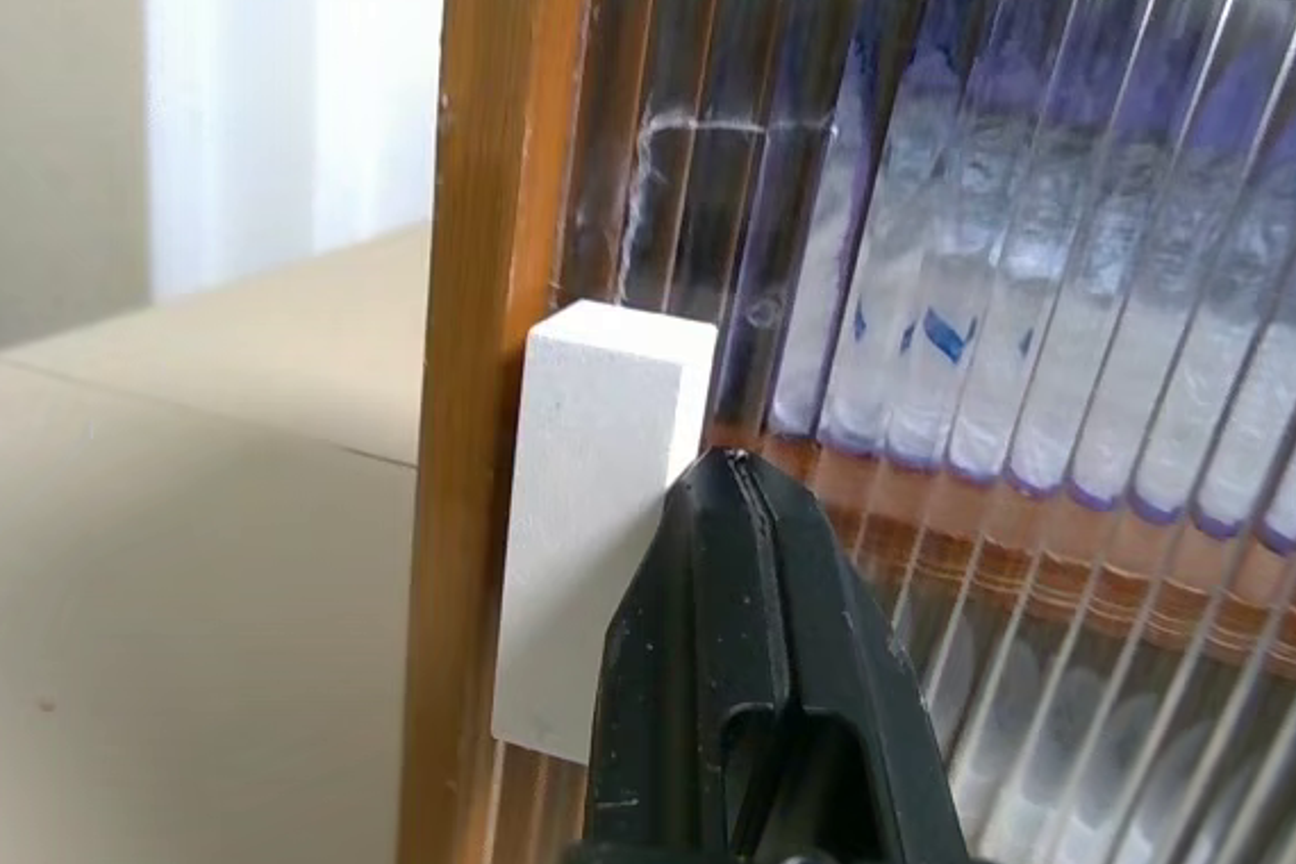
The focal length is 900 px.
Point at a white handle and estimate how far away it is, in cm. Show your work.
Location: (596, 517)
Opposite edges: (550, 754), (626, 308)
Apparent span = sqrt((626 - 550)^2 + (754 - 308)^2) = 452 px
True span ≈ 5.5 cm
Distance from the camera = focal length * true span / apparent span = 900 * 5.5 / 452 = 11.0 cm
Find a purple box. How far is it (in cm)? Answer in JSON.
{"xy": [949, 292], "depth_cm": 11.4}
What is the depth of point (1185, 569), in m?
0.116
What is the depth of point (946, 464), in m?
0.121
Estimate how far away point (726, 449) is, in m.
0.107
